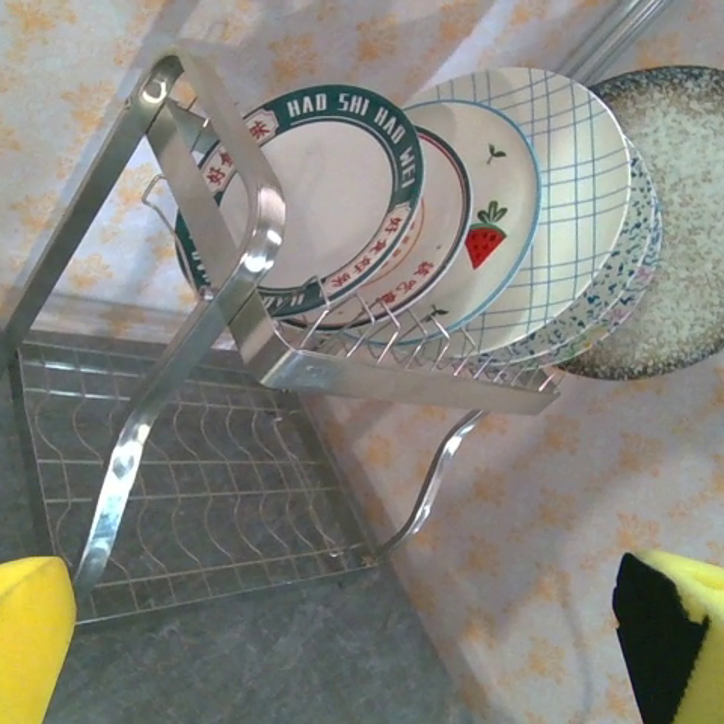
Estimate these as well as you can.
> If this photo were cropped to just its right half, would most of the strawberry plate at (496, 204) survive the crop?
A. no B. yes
B
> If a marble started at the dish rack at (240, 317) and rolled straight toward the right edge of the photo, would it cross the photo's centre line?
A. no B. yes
B
